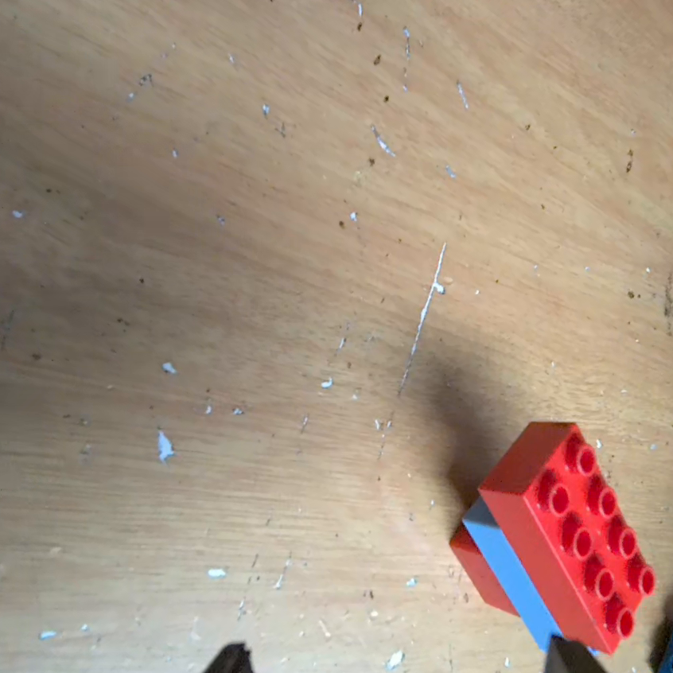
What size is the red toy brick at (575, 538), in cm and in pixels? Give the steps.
Physical size: about 6.8 cm
Endpoints: (518, 439), (630, 632)
Size in pixels = sqrt((630 - 518)^2 + (632 - 439)^2) = 223 px
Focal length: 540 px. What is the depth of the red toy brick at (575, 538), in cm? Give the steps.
Distance from the camera = focal length * physical size / size in pixels = 540 * 6.8 / 223 = 16.5 cm
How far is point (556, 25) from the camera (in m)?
0.268
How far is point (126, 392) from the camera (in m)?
0.150
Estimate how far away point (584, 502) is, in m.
0.165
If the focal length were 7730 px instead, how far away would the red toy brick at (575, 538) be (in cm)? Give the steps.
Distance from the camera = focal length * physical size / size in pixels = 7730 * 6.8 / 223 = 235.7 cm
